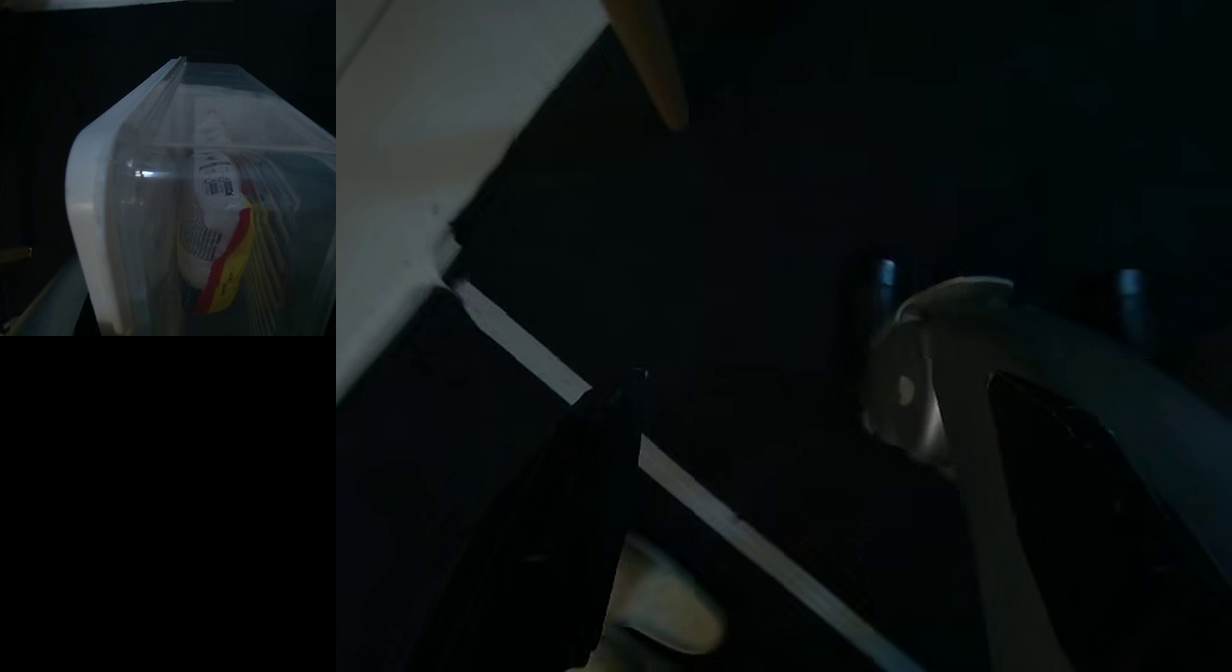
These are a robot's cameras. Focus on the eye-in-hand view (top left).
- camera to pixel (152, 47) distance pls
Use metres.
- Around 0.571m
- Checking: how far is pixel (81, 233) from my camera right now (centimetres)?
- Around 7.7cm
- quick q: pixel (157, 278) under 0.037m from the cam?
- No
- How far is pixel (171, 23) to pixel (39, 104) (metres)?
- Around 0.341m
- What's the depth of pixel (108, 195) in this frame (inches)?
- Around 3.4in
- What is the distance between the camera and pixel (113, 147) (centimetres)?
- Around 10.4cm
